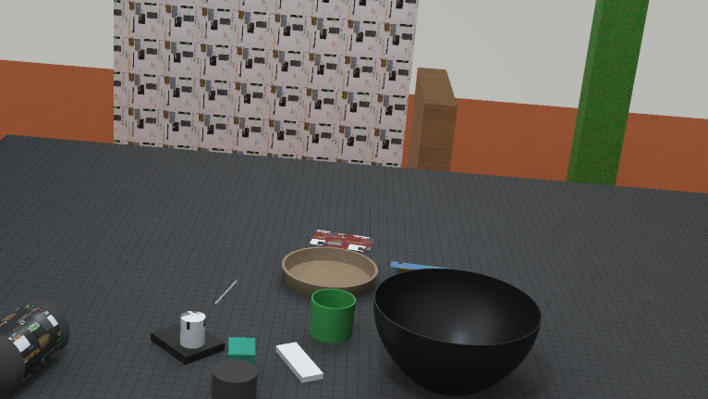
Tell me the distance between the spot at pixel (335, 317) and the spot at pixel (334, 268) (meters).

0.20 m.

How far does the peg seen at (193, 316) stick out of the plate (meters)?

0.03 m.

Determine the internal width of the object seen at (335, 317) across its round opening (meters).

0.05 m.

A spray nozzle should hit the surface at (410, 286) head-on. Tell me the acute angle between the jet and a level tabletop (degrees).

11°.

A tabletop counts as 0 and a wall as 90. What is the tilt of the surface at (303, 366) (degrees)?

0°.

